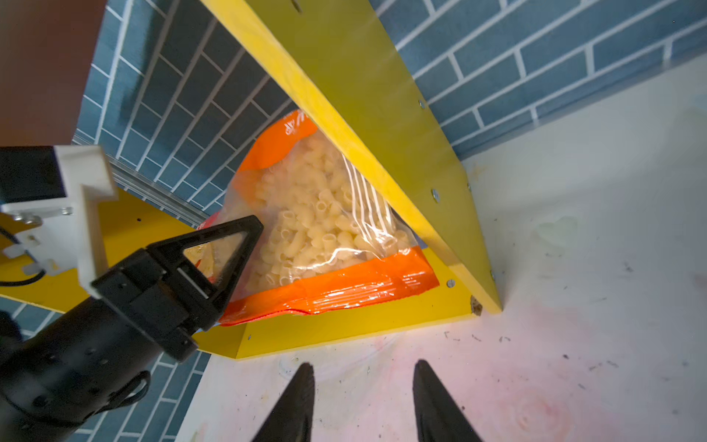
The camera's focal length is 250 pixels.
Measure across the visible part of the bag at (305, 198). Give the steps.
True size ≈ 16.4 cm
Endpoints: (287, 115), (331, 310)
Apparent size = sqrt((331 - 287)^2 + (310 - 115)^2) = 200 px
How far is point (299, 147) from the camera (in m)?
0.220
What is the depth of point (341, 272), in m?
0.165
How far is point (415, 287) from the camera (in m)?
0.154
